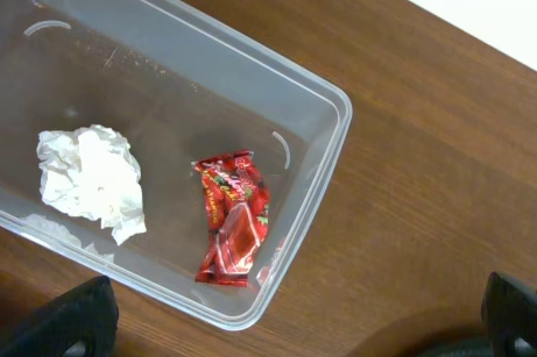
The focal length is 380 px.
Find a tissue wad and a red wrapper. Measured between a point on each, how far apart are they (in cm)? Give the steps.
Tissue wad: at (90, 188), depth ≈ 29.5 cm
Red wrapper: at (235, 191), depth ≈ 32.1 cm
Difference in the image plane ≈ 11.0 cm
Depth difference = 32.1 - 29.5 = 2.6 cm
Distance = √(difference in the image plane² + depth difference²) = √(11.0² + 2.6²) = 11.3 cm
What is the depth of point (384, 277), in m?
0.361
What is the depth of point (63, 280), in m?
0.305
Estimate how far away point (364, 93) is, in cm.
40.7
